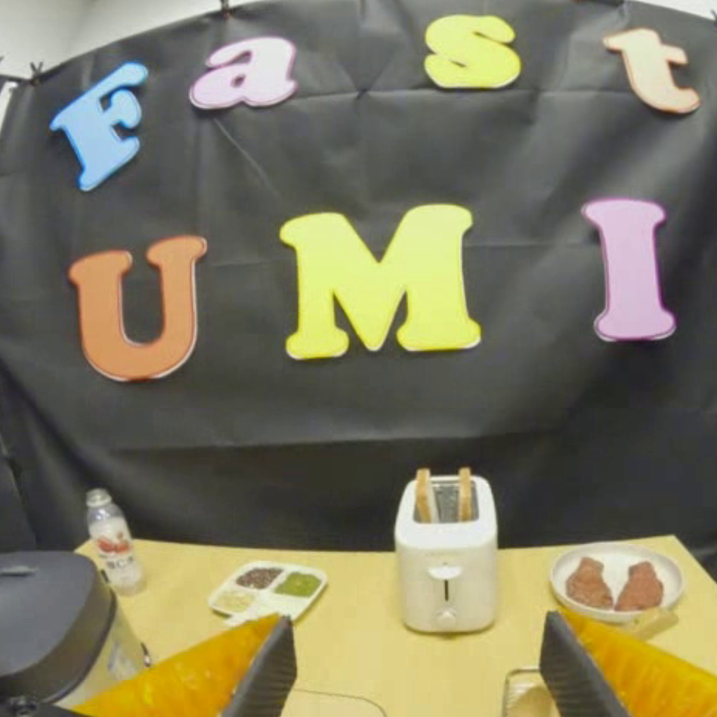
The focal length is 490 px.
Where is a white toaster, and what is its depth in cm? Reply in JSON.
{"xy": [444, 549], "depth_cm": 55.7}
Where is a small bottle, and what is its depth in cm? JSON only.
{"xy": [107, 518], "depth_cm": 63.7}
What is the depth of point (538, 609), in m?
0.62
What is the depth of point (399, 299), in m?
0.86
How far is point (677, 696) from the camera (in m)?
0.08
